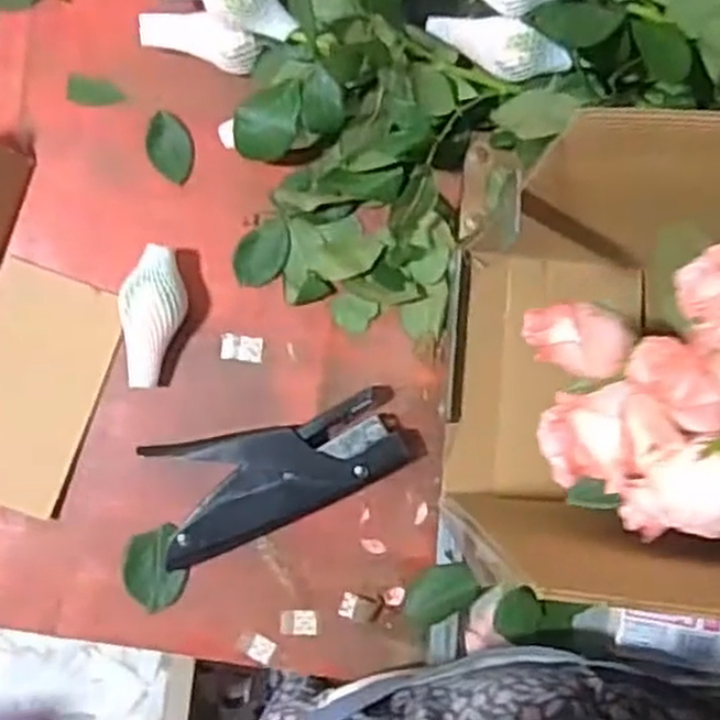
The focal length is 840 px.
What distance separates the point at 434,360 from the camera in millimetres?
513

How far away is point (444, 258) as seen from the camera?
0.509 meters

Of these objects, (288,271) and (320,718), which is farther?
(288,271)

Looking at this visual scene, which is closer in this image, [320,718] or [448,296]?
[320,718]

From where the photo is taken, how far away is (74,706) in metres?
0.931

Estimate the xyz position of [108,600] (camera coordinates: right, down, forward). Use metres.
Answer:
(-0.150, 0.144, 0.502)

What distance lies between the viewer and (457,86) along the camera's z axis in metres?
0.467

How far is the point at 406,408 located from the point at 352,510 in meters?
0.070

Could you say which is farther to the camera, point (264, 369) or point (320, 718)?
point (264, 369)

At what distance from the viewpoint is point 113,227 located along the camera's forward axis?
20.12 inches

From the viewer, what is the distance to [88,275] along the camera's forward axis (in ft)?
1.661

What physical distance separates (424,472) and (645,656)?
6.74 inches

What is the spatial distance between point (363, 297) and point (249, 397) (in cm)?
9.2

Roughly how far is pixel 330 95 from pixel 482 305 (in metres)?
0.147

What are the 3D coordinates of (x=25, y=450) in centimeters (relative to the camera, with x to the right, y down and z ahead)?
(-19.8, 5.4, 50.3)

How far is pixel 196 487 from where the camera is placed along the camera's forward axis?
511mm

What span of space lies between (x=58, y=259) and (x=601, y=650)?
399 mm

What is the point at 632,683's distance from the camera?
1.436ft

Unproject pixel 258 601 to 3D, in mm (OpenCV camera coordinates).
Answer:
(-61, 146, 508)

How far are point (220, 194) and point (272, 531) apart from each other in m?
0.205

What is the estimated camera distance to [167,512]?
509 millimetres
